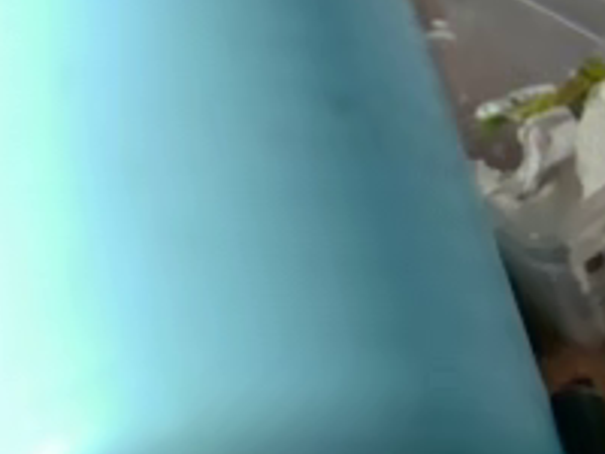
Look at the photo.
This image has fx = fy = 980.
what is distance of the point at column 307, row 307 to the camera
A: 7.8 centimeters B: 14.0 centimeters C: 4.3 centimeters
A
Out of the point at column 428, row 134 and the point at column 458, row 413, which one is the farther away?
A: the point at column 458, row 413 B: the point at column 428, row 134
B
What is the distance between the camera and the point at column 591, row 413?
A: 17.1 centimeters B: 8.7 centimeters
B
Depth reading at the point at column 28, row 146?
A: 4.6 centimeters B: 2.4 centimeters C: 8.6 centimeters
C
